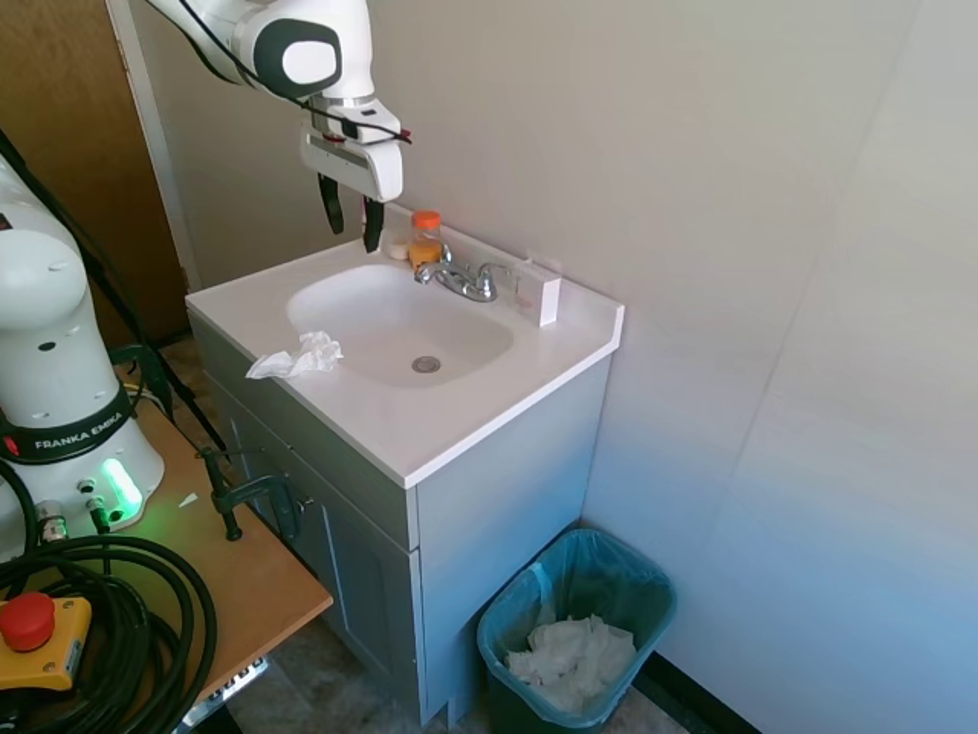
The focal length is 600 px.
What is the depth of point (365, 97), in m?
0.788
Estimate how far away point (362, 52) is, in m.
0.756
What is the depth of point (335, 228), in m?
0.947
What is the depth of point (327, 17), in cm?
70.8
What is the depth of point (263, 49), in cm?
66.8
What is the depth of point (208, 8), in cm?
70.9
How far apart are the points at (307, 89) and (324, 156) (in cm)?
15.6
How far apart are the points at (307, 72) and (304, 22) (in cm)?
5.2
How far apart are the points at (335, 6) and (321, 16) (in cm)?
2.2
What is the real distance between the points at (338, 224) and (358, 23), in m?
0.298
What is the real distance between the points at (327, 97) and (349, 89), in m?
0.029
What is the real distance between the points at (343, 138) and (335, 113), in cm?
4.2
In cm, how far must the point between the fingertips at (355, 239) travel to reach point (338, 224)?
4.3
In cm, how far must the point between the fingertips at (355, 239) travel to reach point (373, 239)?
5.3
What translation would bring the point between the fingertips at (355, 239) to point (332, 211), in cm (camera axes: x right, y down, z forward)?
-3.4, -4.2, -0.5
